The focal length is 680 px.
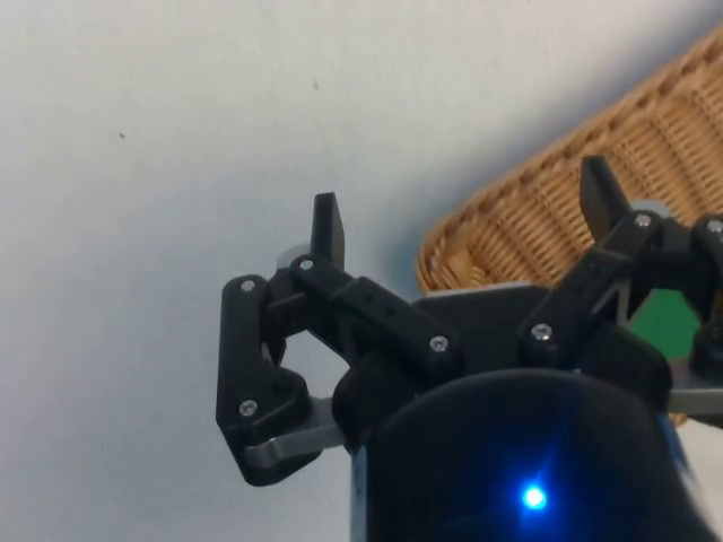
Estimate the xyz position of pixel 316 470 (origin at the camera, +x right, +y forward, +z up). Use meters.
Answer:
(-0.035, 0.506, -0.138)

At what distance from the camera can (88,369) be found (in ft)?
1.52

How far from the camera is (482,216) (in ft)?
1.15

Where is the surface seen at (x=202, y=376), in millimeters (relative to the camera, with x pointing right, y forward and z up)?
(-109, 467, -63)

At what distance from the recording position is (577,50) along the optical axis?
0.38m

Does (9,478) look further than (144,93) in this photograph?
Yes

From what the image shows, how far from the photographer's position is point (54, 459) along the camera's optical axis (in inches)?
19.57

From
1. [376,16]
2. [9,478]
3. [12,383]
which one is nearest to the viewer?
[376,16]

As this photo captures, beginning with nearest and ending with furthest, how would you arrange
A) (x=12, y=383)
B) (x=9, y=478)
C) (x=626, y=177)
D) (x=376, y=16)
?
(x=376, y=16)
(x=626, y=177)
(x=12, y=383)
(x=9, y=478)

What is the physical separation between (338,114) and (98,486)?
327 millimetres

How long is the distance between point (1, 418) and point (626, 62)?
46.0 centimetres

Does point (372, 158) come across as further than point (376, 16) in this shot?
Yes

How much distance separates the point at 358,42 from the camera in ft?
1.22

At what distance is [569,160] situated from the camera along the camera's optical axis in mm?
340

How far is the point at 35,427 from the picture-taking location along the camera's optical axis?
484 millimetres

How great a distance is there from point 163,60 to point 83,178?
0.09m

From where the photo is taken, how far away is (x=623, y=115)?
332 millimetres

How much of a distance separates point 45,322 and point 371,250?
21.5 cm

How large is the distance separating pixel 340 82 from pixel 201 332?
0.608ft

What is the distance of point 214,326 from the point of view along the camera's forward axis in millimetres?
450

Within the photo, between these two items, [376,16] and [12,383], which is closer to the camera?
[376,16]

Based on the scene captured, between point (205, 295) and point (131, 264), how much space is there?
0.158 ft

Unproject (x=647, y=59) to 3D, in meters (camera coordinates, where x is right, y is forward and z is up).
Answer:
(0.155, 0.378, 0.122)
